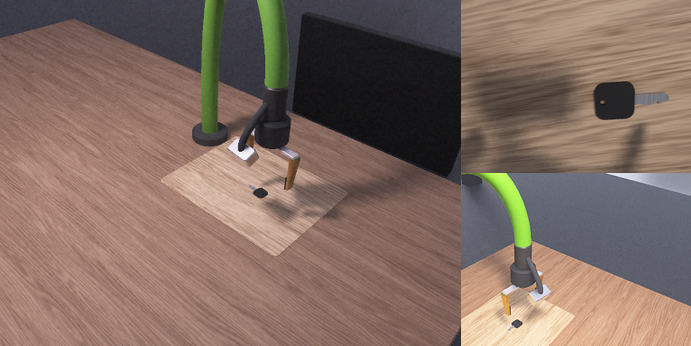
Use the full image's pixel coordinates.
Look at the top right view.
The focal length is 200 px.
1. Which way, and how far, should the hand shift sideways to be centered on the key?
2.7 cm to the right
2. How far ahead of the fingertips, along the gripper's axis, is the key?
Roughly 5.9 cm
